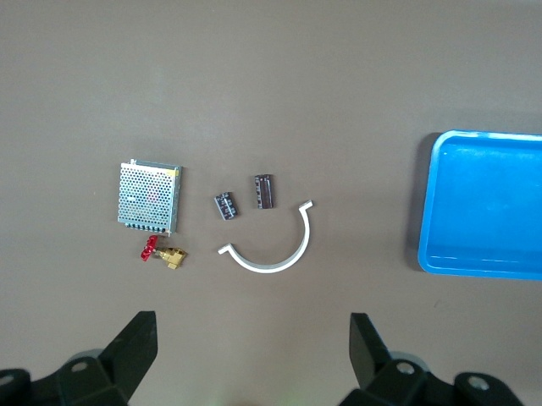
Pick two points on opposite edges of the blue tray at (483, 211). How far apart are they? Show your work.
Real size ≈ 26.1 cm
Opposite edges: (479, 275), (487, 133)
Size in the image = sqrt((487 - 479)^2 + (275 - 133)^2) = 142 px
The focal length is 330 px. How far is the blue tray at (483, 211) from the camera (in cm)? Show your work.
Distance from the camera = focal length * real size / size in the image = 330 * 26.1 / 142 = 60.7 cm
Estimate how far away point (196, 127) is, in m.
0.605
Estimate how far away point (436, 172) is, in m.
0.575
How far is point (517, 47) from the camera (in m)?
0.571
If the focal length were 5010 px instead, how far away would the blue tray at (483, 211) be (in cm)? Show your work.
Distance from the camera = focal length * real size / size in the image = 5010 * 26.1 / 142 = 920.9 cm
